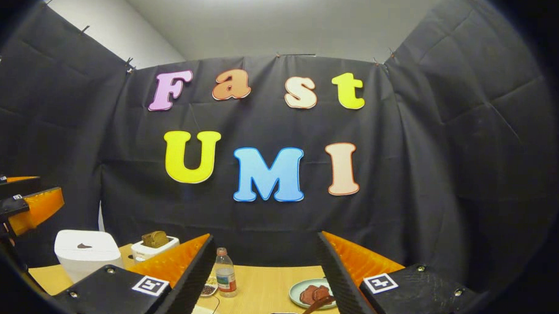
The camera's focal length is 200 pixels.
Query: Which one is more distant from the lens: the spot at <182, 59> or the spot at <205, 279>?
Result: the spot at <182, 59>
Query: Kindly provide the distance between the spot at <330, 85> and the spot at <342, 255>.
Result: approx. 1225 millimeters
Query: What's the spatial distance between the spot at <200, 32> and the spot at <205, 279>?
Result: approx. 3201 millimeters
Query: How far back from the lens is the spot at <342, 255>?
Result: approx. 110 millimeters
